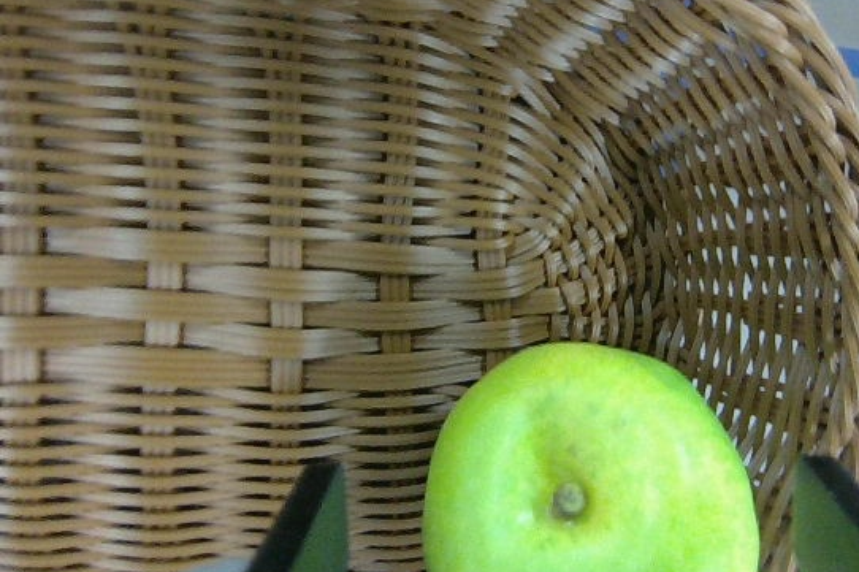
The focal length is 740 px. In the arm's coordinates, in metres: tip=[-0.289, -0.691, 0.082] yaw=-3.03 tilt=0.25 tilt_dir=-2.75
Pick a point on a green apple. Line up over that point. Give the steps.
Green apple: at (590, 487)
Where the gripper would land: (540, 446)
Error right in the picture ~ 0.011 m
Error up in the picture ~ -0.009 m
Picture right, in the arm's axes = (cos(yaw), sin(yaw)) = (cos(-3.03), sin(-3.03)) = (-0.994, -0.111)
Picture up, in the arm's axes = (-sin(yaw), cos(yaw)) = (0.111, -0.994)
Move = error right * picture right + error up * picture up = 0.011 * (-0.994, -0.111) + (-0.009) * (0.111, -0.994) = (-0.012, 0.008) m
Goal = tip + move = (-0.289, -0.691) + (-0.012, 0.008) = (-0.301, -0.683) m
Length of the move = sqrt((-0.012)**2 + 0.008**2) = 0.014 m
Lined up already (within 0.02 m)? 0.014 < 0.02, so yes
